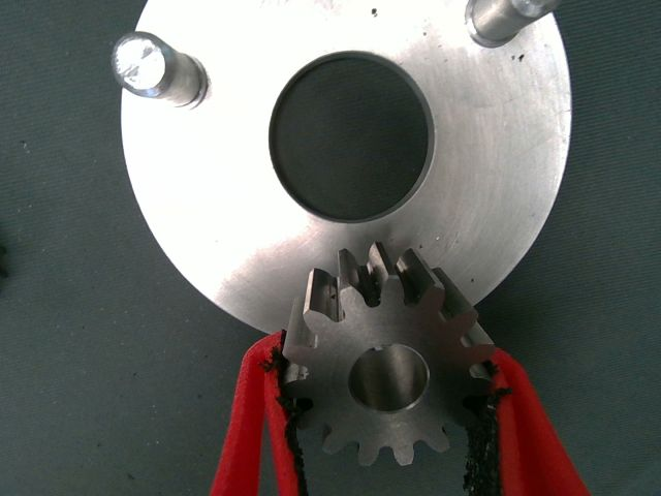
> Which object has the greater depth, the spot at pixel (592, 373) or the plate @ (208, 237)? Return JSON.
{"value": "spot at pixel (592, 373)"}
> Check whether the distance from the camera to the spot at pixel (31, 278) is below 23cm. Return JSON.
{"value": true}
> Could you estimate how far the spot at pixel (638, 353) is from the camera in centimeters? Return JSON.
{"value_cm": 15.4}
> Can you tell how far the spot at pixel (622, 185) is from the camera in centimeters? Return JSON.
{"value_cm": 13.6}
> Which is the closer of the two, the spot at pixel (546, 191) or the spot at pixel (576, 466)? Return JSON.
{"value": "spot at pixel (546, 191)"}
